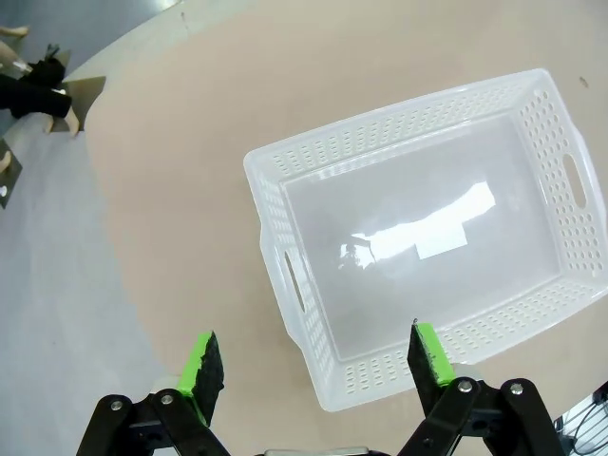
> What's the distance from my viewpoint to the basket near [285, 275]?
approximately 257 mm
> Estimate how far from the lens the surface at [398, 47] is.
approximately 320 mm
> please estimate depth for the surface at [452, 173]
approximately 311 mm
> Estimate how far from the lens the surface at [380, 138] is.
approximately 295 mm
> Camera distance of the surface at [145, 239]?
approximately 348 mm
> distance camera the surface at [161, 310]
approximately 343 mm
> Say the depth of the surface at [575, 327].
approximately 287 mm
